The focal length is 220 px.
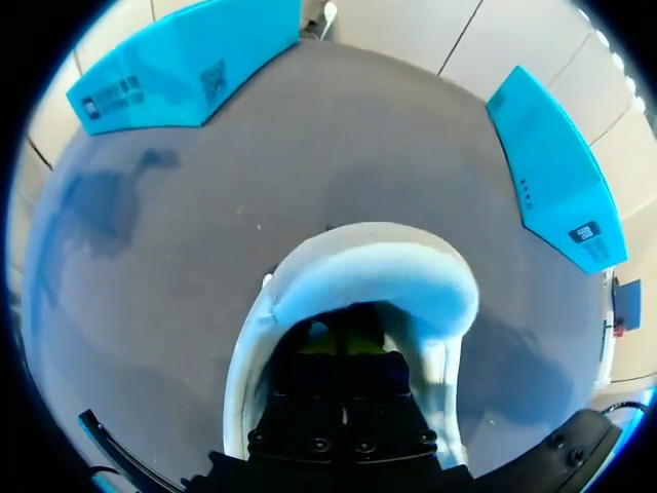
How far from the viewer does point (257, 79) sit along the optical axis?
20.4cm

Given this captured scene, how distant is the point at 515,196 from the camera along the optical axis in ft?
0.747

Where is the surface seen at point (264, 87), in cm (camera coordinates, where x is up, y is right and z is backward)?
(20.7, -9.9, -20.0)

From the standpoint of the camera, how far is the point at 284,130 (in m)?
0.182

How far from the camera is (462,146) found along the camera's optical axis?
0.749 feet

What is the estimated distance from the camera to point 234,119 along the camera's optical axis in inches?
6.98

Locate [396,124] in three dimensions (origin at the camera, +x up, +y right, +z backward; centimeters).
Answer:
(14.7, 6.1, -21.3)

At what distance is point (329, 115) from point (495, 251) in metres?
0.229

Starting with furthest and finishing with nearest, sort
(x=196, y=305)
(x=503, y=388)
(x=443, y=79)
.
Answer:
1. (x=443, y=79)
2. (x=503, y=388)
3. (x=196, y=305)

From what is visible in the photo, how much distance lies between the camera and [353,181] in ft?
0.582

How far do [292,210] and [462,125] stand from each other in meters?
0.282

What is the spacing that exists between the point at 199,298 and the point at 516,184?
39.5 cm

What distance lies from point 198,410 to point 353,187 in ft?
0.732

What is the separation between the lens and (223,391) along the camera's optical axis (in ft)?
0.371

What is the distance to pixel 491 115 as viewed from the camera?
0.287 metres

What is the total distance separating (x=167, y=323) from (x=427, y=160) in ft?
0.927

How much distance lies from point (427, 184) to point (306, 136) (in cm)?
12.6

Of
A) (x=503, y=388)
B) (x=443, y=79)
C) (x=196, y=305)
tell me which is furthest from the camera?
(x=443, y=79)

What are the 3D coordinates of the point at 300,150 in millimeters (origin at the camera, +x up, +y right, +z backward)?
(92, -39, -178)

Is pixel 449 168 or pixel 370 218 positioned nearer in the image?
pixel 370 218

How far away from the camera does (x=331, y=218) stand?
16.4 cm

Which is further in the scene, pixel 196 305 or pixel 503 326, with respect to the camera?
pixel 503 326

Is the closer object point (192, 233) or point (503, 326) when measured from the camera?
point (192, 233)
